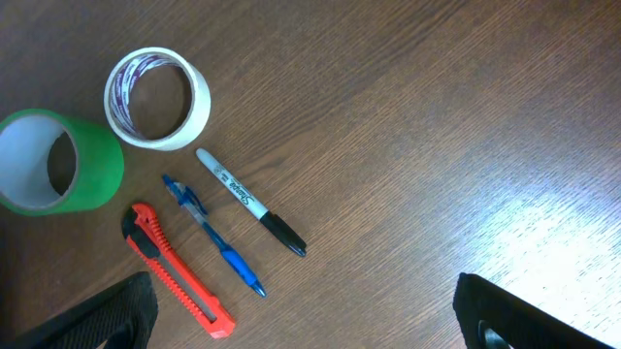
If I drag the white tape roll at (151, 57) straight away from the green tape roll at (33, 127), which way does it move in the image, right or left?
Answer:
right
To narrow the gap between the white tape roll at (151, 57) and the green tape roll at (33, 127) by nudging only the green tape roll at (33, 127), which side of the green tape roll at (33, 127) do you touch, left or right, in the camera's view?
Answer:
left
